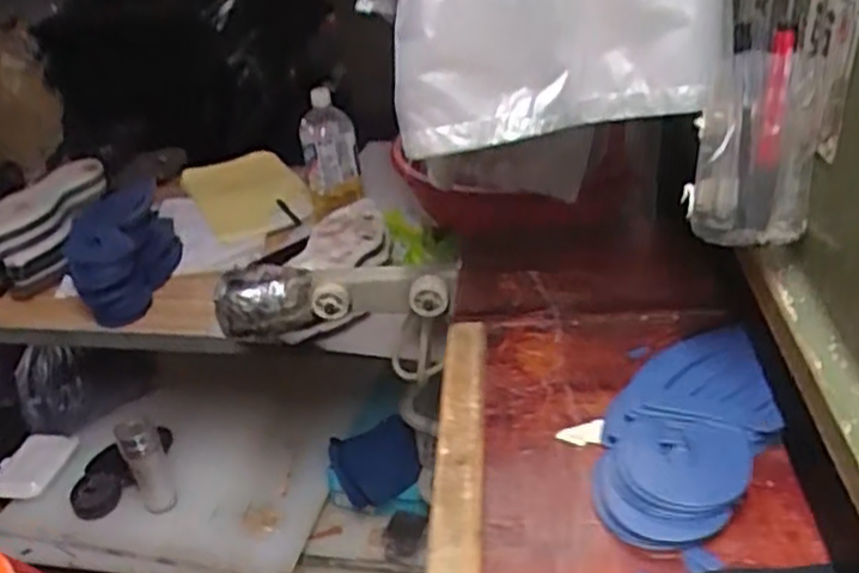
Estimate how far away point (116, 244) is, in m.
1.243
